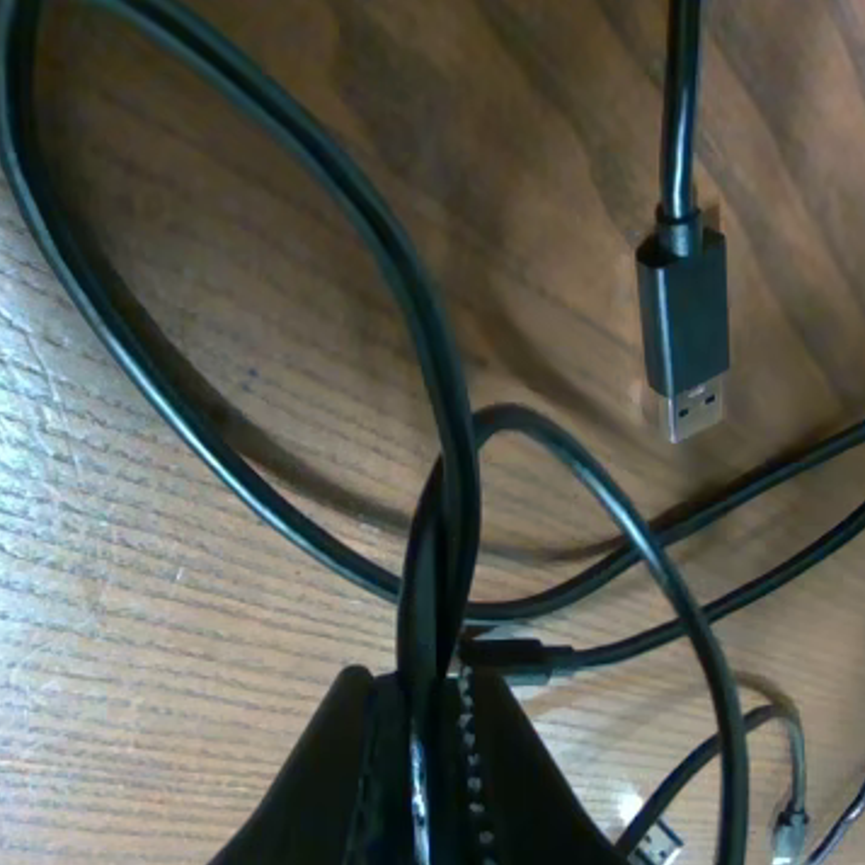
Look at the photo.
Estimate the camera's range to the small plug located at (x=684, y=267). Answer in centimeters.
13.1 centimeters
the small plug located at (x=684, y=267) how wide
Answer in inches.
0.6 inches
